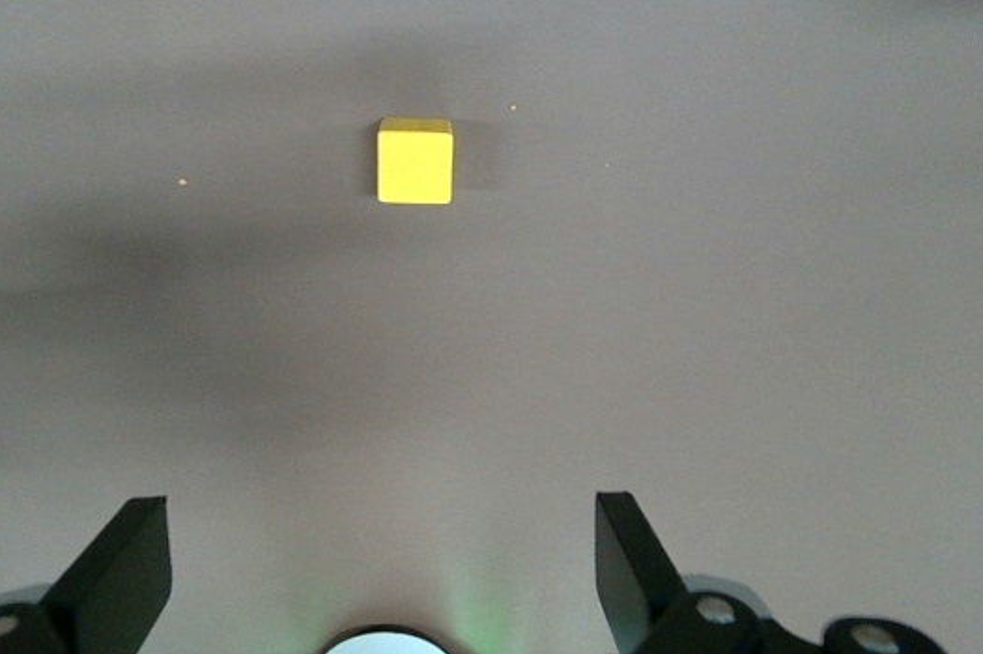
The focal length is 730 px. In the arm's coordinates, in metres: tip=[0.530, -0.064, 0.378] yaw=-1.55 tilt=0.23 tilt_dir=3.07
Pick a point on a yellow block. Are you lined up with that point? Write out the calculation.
Yellow block: at (415, 148)
Where the gripper would land: (419, 159)
Offset right in the image ≈ -0.002 m
Offset up in the image ≈ 0.007 m
Image right, in the arm's axes = (cos(yaw), sin(yaw)) = (cos(-1.55), sin(-1.55)) = (0.021, -1.000)
Image up, in the arm's axes = (-sin(yaw), cos(yaw)) = (1.000, 0.021)
Move = offset right × image right + offset up × image up = -0.002 × (0.021, -1.000) + 0.007 × (1.000, 0.021) = (0.007, 0.002) m
Goal = tip + move = (0.530, -0.064) + (0.007, 0.002) = (0.537, -0.062) m
Length of the move = √(0.007² + 0.002²) = 0.007 m
Lined up (within 0.02 m)? 0.007 < 0.02, so yes
